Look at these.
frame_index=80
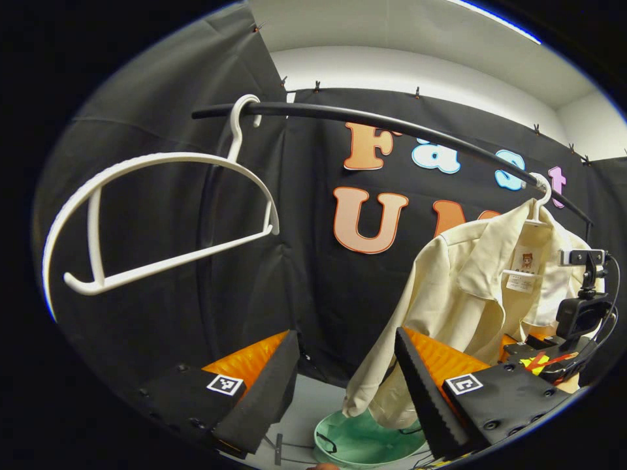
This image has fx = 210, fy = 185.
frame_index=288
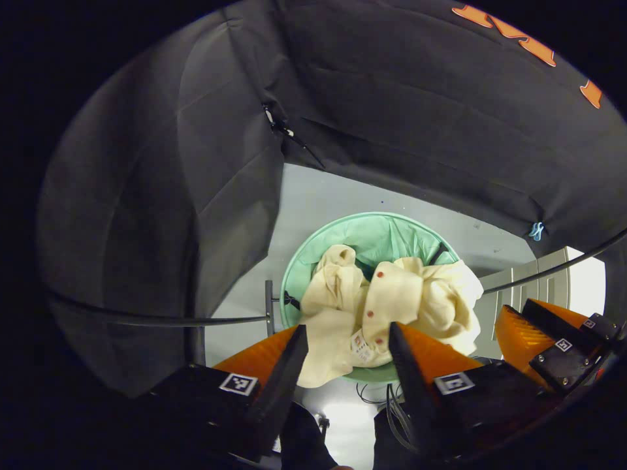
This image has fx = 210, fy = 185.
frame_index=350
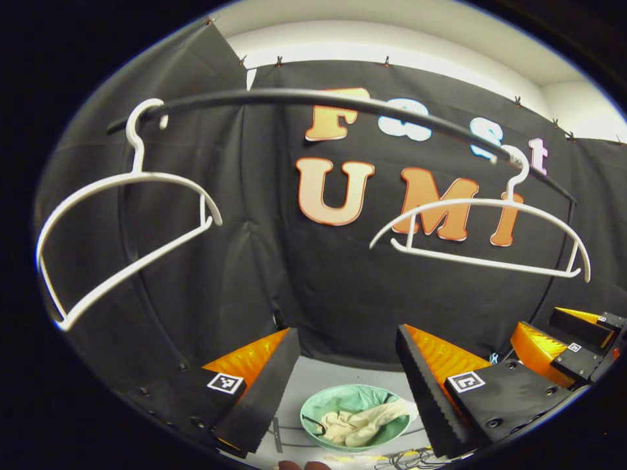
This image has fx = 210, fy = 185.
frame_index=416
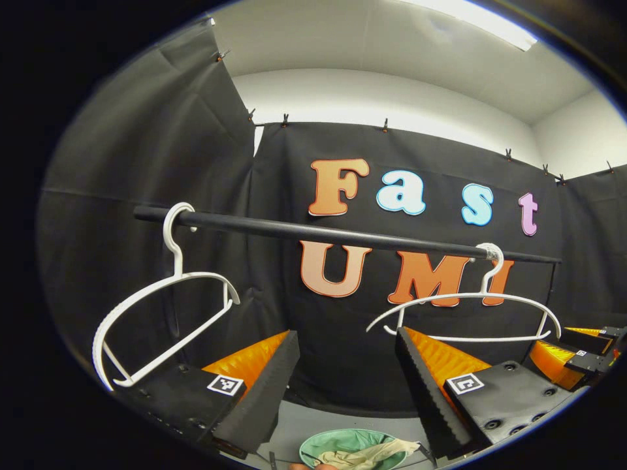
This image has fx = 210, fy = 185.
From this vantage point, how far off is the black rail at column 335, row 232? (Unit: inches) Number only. 9.1
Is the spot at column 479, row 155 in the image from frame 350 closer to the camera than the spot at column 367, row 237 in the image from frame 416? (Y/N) N
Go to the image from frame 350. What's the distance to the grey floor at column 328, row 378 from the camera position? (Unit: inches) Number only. 38.9
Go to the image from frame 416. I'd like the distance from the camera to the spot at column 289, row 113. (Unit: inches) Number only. 45.5
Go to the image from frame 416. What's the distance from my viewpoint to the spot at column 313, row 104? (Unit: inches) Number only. 44.9
